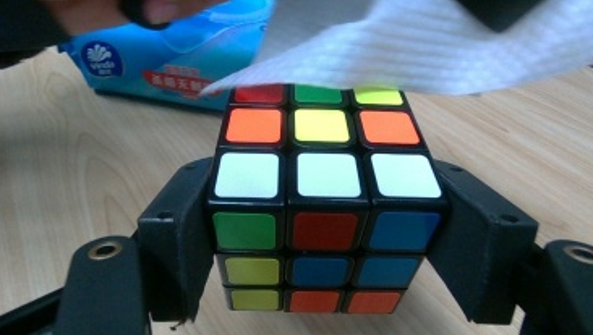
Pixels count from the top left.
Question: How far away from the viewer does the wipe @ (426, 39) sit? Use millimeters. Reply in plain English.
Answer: From the viewpoint of this photo, the wipe @ (426, 39) is 110 millimeters away.

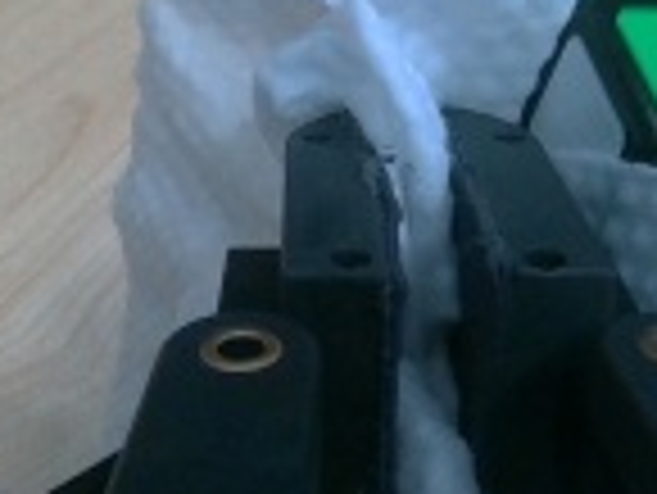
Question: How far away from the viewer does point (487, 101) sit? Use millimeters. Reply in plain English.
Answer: From the viewpoint of this photo, point (487, 101) is 116 millimeters away.

